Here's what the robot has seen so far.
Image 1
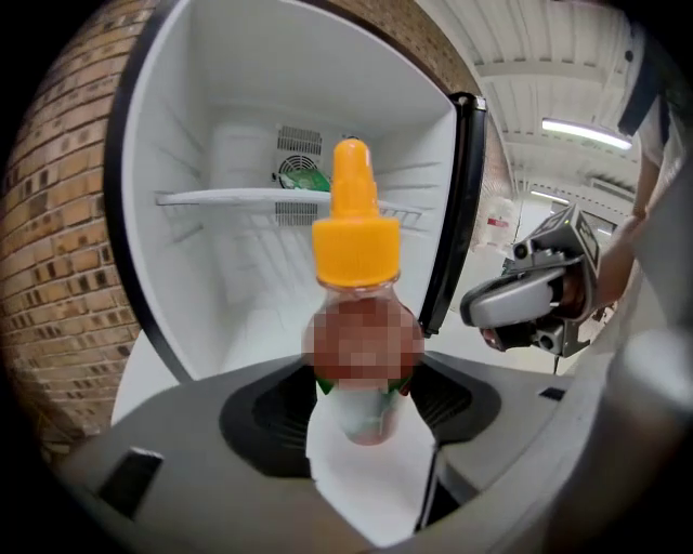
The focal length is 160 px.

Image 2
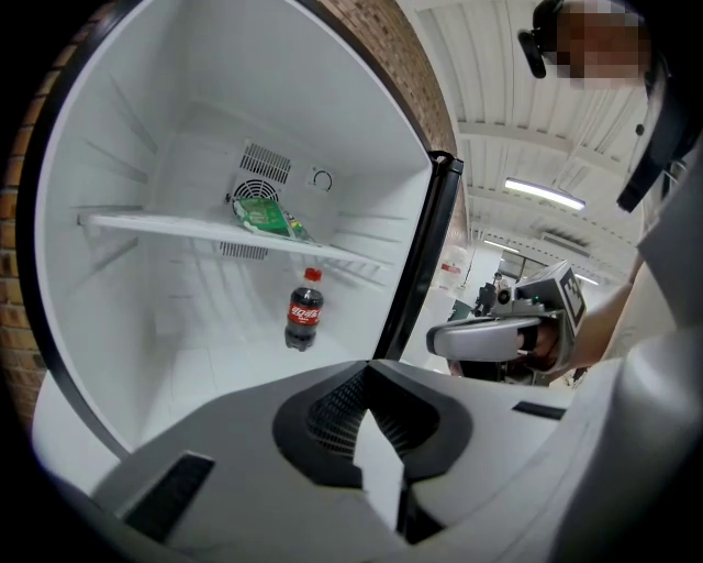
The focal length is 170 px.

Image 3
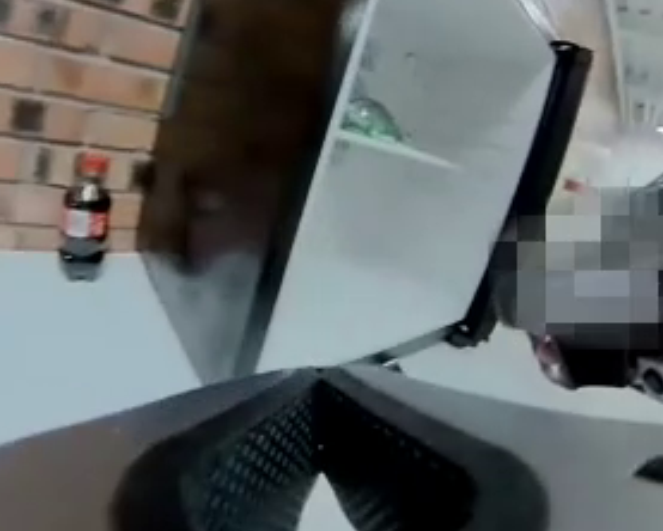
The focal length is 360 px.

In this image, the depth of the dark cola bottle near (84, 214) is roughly 14.0 in.
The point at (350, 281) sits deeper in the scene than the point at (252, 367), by 10.3 in.
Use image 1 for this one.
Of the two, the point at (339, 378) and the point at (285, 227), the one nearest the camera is the point at (339, 378).
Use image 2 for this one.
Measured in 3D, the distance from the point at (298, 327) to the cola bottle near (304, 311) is 1.3 in.
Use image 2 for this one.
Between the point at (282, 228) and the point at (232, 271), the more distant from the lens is the point at (232, 271).
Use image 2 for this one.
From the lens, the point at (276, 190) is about 10.1 in away.
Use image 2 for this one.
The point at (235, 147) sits 7.0 in from the camera.
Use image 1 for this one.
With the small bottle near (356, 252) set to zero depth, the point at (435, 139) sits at 5.4 in.
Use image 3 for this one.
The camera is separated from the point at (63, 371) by 11.0 in.
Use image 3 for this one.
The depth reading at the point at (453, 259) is 21.8 in.
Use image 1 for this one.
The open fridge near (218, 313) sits 8.4 in from the camera.
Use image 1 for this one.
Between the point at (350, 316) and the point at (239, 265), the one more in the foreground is the point at (350, 316).
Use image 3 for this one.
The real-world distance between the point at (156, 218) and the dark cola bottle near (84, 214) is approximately 3.7 in.
